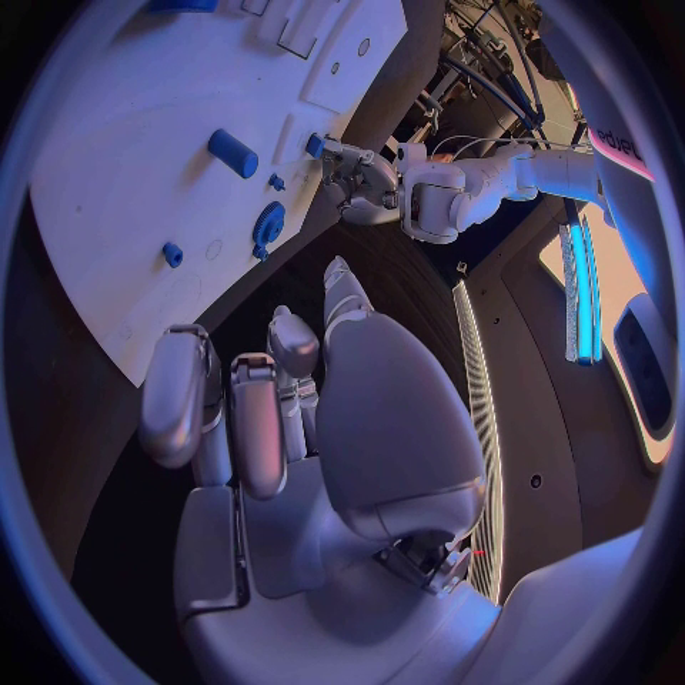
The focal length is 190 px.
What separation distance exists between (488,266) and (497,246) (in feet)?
1.369

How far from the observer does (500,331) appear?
1.551 m

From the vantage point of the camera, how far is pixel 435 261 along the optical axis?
255.7 centimetres

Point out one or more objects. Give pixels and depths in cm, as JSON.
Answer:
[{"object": "peg", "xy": [231, 153], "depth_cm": 9.1}]

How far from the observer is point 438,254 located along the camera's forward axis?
2.510 metres

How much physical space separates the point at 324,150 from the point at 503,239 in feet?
10.944

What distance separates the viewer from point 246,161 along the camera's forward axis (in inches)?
3.58

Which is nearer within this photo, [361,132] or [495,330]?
[361,132]

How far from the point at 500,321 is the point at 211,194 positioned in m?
2.344

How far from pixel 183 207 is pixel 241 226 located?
0.344 feet

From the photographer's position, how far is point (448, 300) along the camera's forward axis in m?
2.378

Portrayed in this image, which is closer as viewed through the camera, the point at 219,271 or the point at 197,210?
the point at 197,210

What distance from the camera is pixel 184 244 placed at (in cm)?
13.3

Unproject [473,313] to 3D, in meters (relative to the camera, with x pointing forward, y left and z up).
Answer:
(2.046, -1.692, 0.294)

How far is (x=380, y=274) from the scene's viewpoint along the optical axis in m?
1.589

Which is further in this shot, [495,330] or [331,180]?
[495,330]

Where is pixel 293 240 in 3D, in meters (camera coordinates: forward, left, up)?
(0.443, 0.109, 0.202)

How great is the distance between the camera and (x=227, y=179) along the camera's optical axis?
135mm
